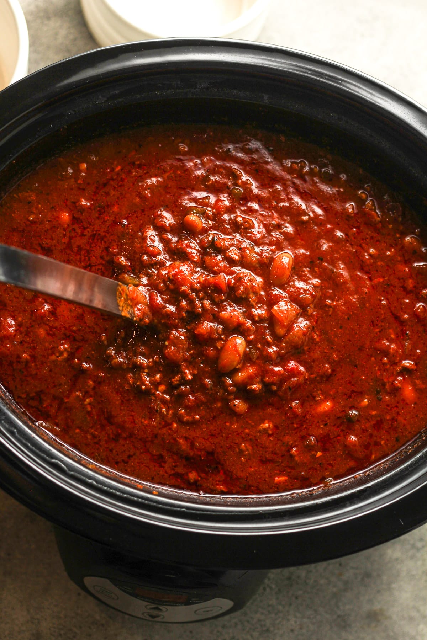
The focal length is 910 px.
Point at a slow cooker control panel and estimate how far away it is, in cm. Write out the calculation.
Position in the image: (155, 602)
Edge pixels: (85, 587), (224, 612)
Span in pixels = sqrt((224 - 85)**2 + (612 - 587)**2) = 141 px
Real span ~ 11.1 cm
Depth = focal length * real span / span in pixels = 910 * 11.1 / 141 = 71.6 cm
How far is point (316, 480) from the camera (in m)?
0.66
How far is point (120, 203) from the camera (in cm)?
67.7
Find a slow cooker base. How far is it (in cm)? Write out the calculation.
Position in the image: (154, 582)
Edge pixels: (64, 563), (246, 601)
Span in pixels = sqrt((246 - 64)**2 + (601 - 563)**2) = 186 px
Real span ~ 14.1 cm
Depth = focal length * real span / span in pixels = 910 * 14.1 / 186 = 69.0 cm
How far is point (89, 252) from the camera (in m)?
0.67
